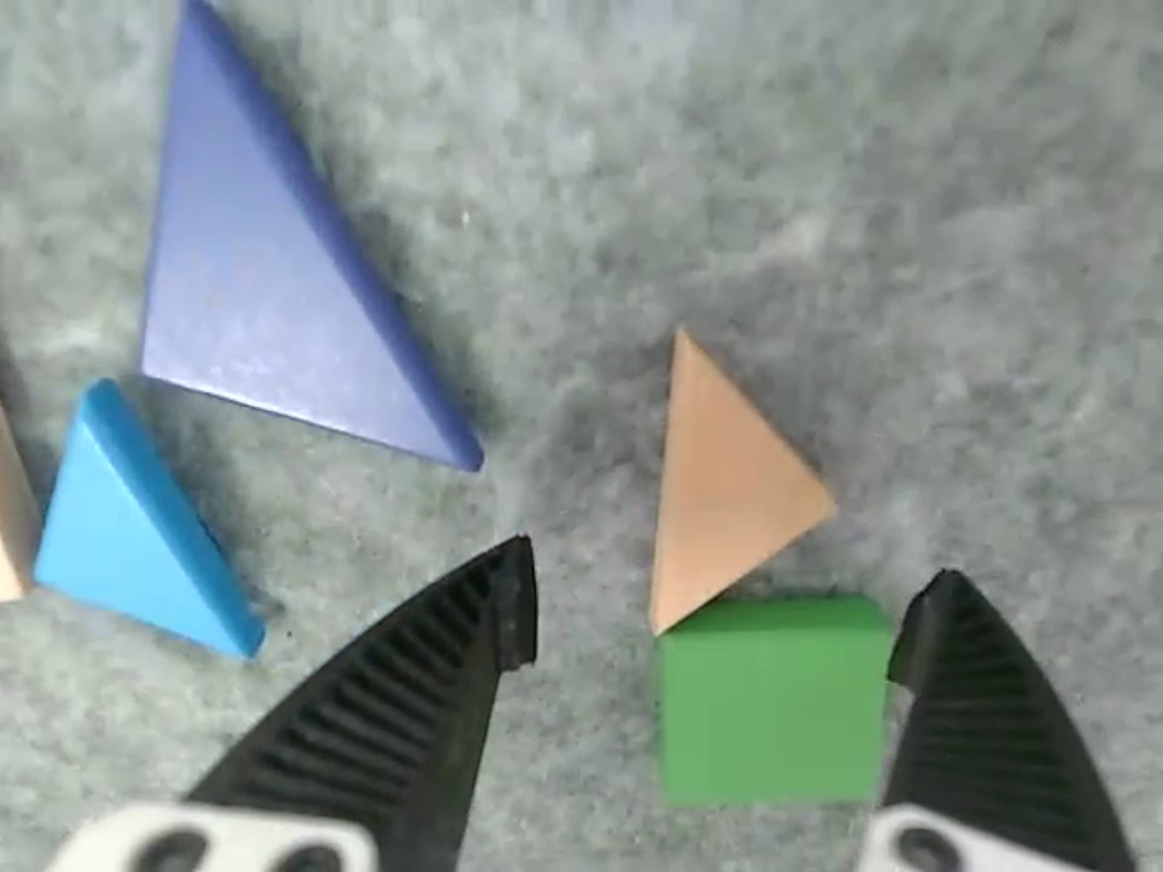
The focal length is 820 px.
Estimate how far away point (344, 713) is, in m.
0.09
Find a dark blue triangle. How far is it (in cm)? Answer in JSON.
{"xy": [264, 293], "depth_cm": 10.9}
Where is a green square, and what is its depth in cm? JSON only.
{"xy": [776, 698], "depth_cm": 13.0}
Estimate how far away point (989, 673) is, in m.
0.09
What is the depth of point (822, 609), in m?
0.13
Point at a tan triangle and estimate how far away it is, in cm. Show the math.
Pixel: (725, 484)
Edges: (662, 480), (832, 496)
Size in the image = sqrt((832 - 662)^2 + (496 - 480)^2) = 171 px
Physical size ≈ 2.4 cm
Distance = focal length * physical size / size in the image = 820 * 2.4 / 171 = 11.5 cm
